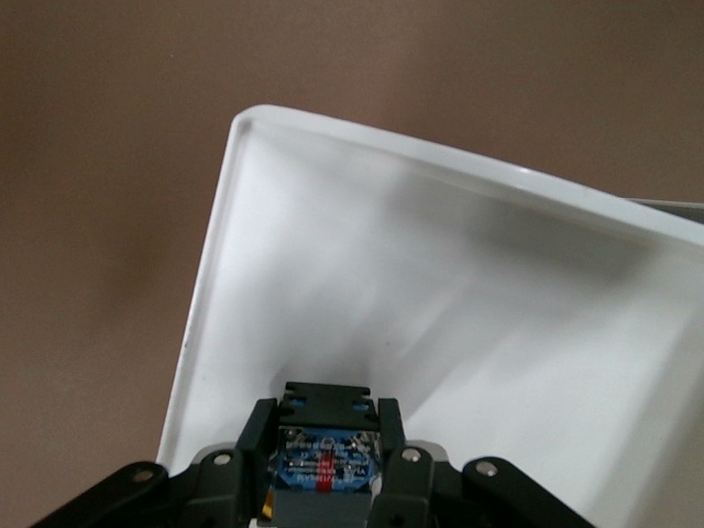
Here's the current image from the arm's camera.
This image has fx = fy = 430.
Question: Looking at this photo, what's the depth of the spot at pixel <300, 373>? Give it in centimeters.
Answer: roughly 15.5 cm

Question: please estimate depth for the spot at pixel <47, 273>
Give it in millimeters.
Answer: roughly 338 mm

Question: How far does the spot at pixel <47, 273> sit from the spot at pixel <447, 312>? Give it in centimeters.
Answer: roughly 33.6 cm

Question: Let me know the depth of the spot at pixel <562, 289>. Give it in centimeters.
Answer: roughly 14.8 cm

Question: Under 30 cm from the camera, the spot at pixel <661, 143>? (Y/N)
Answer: N

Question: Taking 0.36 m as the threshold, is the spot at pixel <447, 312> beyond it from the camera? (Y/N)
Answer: N

